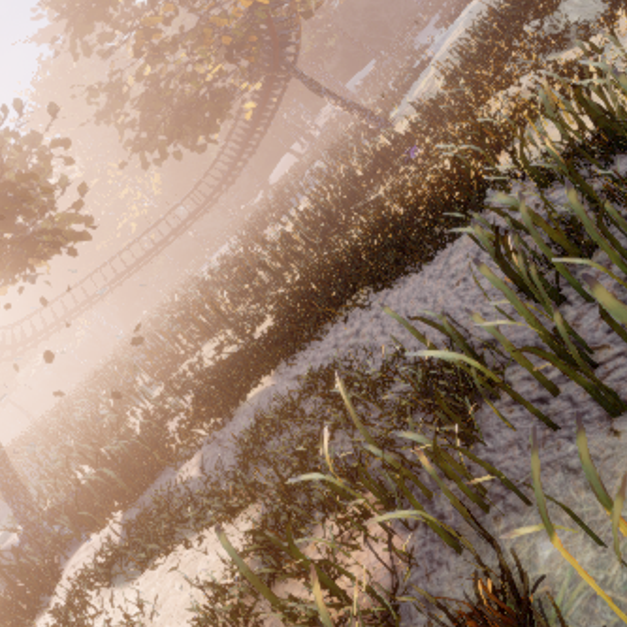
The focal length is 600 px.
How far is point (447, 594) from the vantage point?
4377 millimetres

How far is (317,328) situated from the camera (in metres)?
12.0

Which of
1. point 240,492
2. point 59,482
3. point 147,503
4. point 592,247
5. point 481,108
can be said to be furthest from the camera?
point 59,482

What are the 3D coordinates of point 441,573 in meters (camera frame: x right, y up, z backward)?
(0.84, -1.74, -4.55)

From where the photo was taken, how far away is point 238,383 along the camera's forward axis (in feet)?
40.8

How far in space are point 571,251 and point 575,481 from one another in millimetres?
2673

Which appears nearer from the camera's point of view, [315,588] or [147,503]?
[315,588]

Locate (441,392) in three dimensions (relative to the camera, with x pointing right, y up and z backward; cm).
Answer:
(117, -70, -605)

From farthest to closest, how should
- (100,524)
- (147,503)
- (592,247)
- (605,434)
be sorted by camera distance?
1. (100,524)
2. (147,503)
3. (592,247)
4. (605,434)

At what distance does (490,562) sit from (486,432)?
126 cm

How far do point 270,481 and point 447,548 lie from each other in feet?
11.2

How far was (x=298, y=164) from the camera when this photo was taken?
56.9m

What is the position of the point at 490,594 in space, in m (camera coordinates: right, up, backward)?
(0.93, -1.49, -3.65)

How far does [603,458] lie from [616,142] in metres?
4.58

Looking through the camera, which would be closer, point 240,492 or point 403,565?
point 403,565

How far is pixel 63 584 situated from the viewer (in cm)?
1177

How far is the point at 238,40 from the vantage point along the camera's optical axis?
2589 centimetres

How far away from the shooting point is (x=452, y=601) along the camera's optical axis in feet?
14.1

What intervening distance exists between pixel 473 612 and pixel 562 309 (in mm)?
2955

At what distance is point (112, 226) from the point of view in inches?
2532

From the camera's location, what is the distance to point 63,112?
54455mm

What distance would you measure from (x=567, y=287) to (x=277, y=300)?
12451 mm

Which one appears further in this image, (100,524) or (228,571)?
(100,524)
